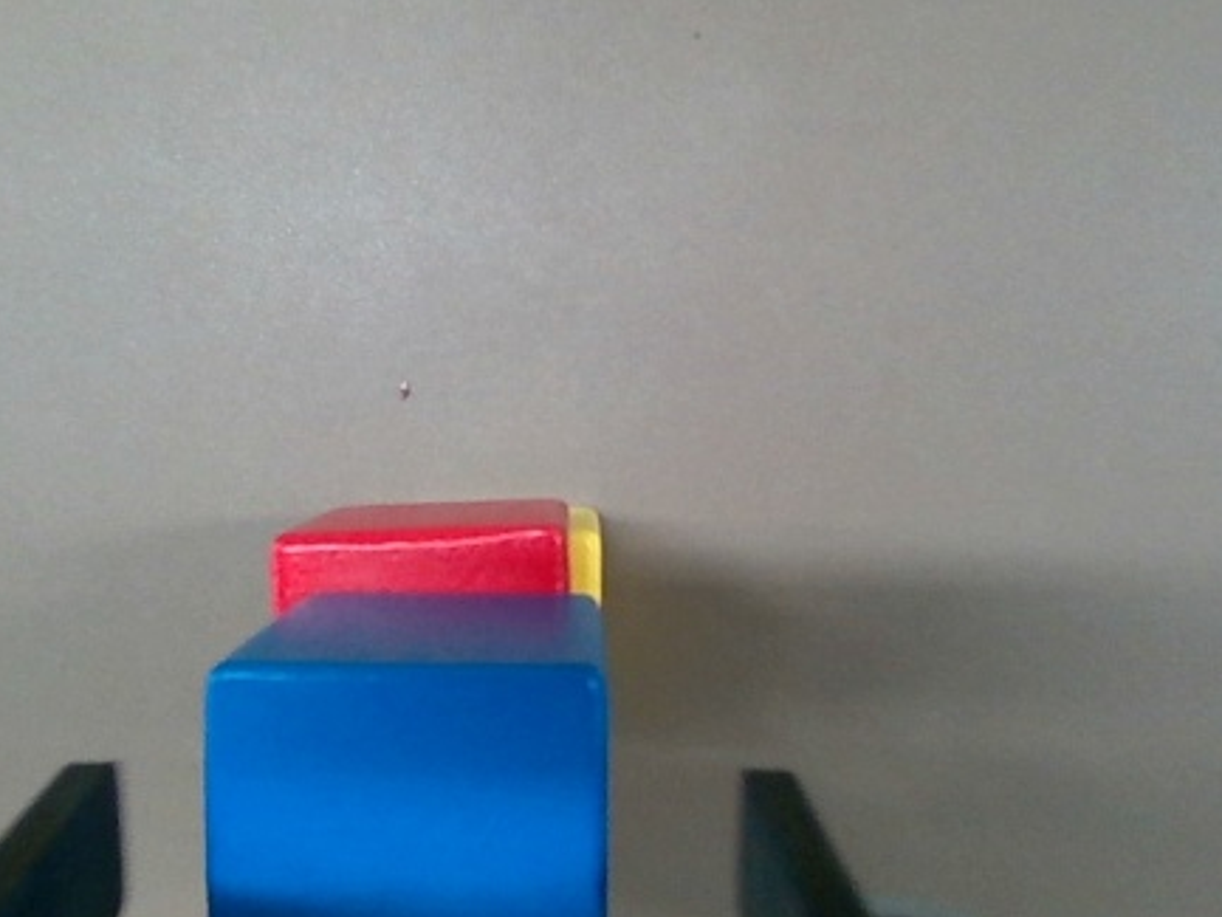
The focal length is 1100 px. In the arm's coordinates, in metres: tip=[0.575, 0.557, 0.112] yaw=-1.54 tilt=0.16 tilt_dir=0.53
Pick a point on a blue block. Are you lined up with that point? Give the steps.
Blue block: pixel (410, 825)
Where the gripper would land: (443, 802)
Error right in the picture ≈ -0.001 m
Error up in the picture ≈ 0.007 m, ignoring height (the point only appears below the landing spot because of the viewpoint)
Picture right, in the arm's axes = (cos(yaw), sin(yaw)) = (cos(-1.54), sin(-1.54)) = (0.031, -1.000)
Picture up, in the arm's axes = (-sin(yaw), cos(yaw)) = (1.000, 0.031)
Move = error right × picture right + error up × picture up = -0.001 × (0.031, -1.000) + 0.007 × (1.000, 0.031) = (0.007, 0.001) m
New position = tip + move = (0.575, 0.557) + (0.007, 0.001) = (0.582, 0.558) m
Distance to move = √(0.007² + 0.001²) = 0.007 m
Lined up (within 0.02 m)? 0.007 < 0.02, so yes
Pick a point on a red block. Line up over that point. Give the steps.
Red block: pixel (416, 560)
Where the gripper would land: (443, 802)
Error right in the picture ≈ -0.008 m
Error up in the picture ≈ 0.034 m
Picture right, in the arm's axes = (cos(yaw), sin(yaw)) = (cos(-1.54), sin(-1.54)) = (0.031, -1.000)
Picture up, in the arm's axes = (-sin(yaw), cos(yaw)) = (1.000, 0.031)
Move = error right × picture right + error up × picture up = -0.008 × (0.031, -1.000) + 0.034 × (1.000, 0.031) = (0.034, 0.009) m
New position = tip + move = (0.575, 0.557) + (0.034, 0.009) = (0.609, 0.566) m
Distance to move = √(0.034² + 0.009²) = 0.035 m
Already lined up (within 0.02 m)? 0.035 ≥ 0.02, so no
